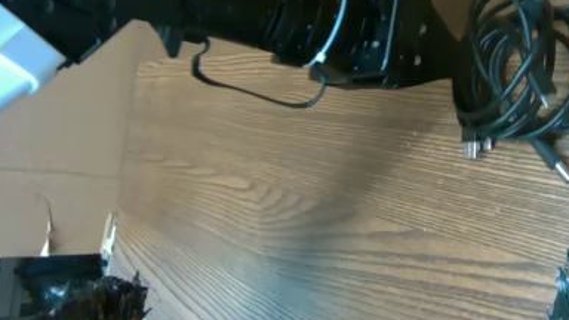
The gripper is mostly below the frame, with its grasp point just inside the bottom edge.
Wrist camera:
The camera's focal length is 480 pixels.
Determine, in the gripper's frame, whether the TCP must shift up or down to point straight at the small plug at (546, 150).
down
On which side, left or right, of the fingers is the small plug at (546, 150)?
right
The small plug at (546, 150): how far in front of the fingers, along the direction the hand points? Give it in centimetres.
around 21.6cm
